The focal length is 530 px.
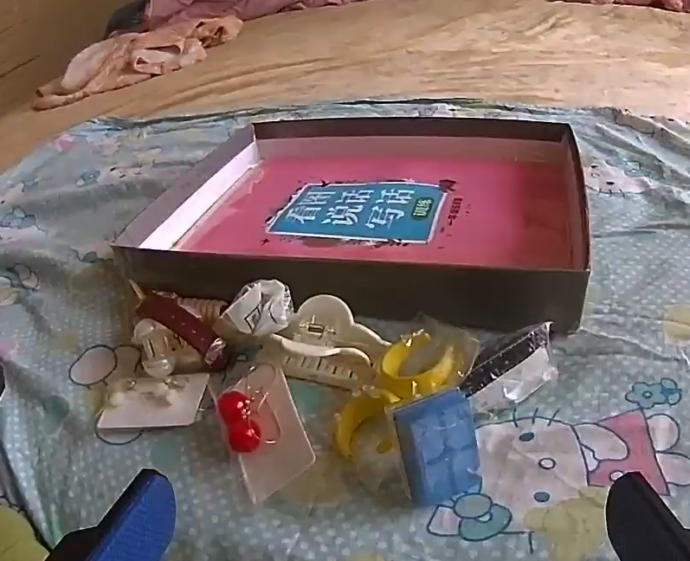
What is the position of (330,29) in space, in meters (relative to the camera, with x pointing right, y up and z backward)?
(-0.043, 0.575, -1.124)

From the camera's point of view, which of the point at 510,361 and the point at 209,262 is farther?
the point at 209,262

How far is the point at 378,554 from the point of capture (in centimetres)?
19.6

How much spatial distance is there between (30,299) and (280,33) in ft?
3.28

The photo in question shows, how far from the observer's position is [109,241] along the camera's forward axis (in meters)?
0.44

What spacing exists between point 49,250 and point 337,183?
26.8 centimetres

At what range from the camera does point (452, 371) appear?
0.771ft

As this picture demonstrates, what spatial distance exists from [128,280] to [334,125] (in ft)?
0.80

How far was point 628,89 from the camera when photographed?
0.61 m

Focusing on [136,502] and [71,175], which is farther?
[71,175]

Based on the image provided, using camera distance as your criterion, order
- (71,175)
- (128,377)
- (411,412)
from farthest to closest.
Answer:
(71,175), (128,377), (411,412)

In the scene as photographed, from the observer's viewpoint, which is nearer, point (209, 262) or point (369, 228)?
point (209, 262)

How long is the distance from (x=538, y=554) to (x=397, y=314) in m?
0.15

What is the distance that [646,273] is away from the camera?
29.5 cm

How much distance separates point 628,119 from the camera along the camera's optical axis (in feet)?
1.61

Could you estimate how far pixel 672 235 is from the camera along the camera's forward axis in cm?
31.8

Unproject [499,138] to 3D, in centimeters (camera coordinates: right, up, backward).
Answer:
(13.1, 12.5, -43.8)

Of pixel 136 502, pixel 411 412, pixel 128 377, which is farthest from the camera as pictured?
pixel 128 377

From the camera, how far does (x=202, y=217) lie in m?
0.44

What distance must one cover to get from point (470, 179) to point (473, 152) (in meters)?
0.04

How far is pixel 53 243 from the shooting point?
0.45m

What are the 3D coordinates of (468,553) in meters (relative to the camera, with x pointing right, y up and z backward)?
(0.048, -0.109, -0.188)

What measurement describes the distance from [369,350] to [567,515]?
0.421 feet
